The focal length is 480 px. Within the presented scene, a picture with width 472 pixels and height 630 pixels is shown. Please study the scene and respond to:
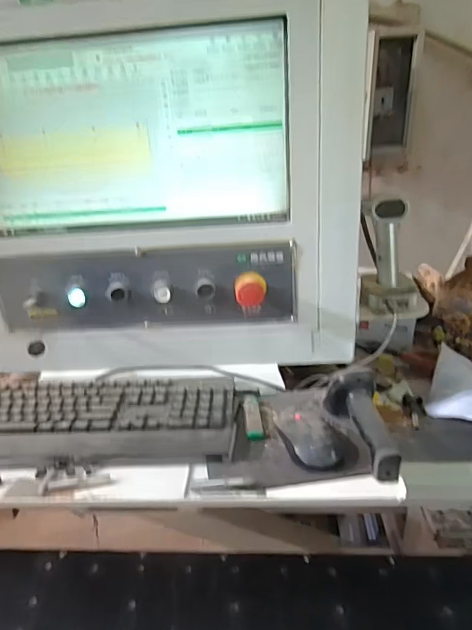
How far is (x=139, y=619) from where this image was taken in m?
0.645

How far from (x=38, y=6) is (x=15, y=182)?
22.2cm

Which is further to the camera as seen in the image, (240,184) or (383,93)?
(383,93)

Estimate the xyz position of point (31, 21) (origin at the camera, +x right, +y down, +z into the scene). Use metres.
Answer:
(-0.248, -0.356, 0.569)

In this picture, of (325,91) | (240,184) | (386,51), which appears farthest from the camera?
(386,51)

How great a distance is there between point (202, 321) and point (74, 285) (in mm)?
199

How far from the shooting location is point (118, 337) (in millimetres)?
749

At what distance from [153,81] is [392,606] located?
753mm

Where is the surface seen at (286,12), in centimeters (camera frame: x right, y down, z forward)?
(5.9, -35.7, 56.2)

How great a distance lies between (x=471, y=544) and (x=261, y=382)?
597 millimetres

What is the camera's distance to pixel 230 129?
2.044 feet

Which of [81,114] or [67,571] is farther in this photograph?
[67,571]

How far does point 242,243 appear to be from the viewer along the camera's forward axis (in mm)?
679

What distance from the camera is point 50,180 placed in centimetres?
65.8

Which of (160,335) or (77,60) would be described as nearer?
(77,60)

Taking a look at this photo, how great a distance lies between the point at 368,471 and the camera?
561 millimetres

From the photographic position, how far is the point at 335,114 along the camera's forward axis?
23.67 inches

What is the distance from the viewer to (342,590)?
2.195ft

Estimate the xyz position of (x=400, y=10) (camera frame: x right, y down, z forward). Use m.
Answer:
(0.757, -1.403, 2.207)

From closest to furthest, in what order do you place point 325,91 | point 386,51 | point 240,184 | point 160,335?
point 325,91
point 240,184
point 160,335
point 386,51

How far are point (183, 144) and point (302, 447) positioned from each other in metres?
0.418

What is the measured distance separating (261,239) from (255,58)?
22.7cm

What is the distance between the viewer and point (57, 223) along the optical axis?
26.86 inches
